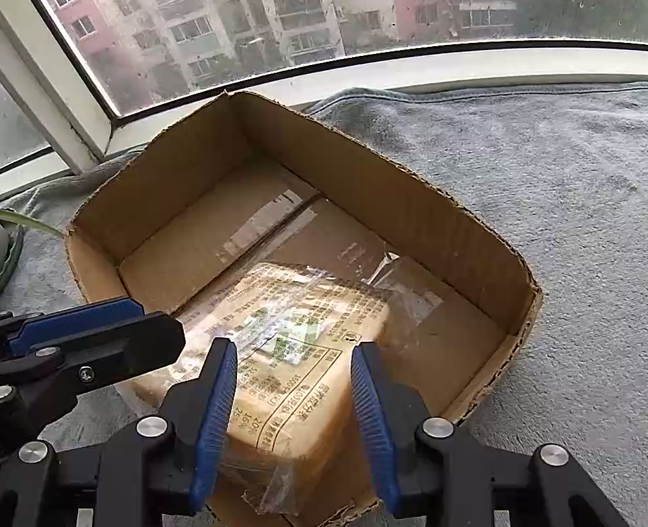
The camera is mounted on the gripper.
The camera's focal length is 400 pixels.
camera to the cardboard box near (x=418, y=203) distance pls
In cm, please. 20.5
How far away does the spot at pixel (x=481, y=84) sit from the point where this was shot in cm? 31.0
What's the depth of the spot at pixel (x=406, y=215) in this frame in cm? 22.0
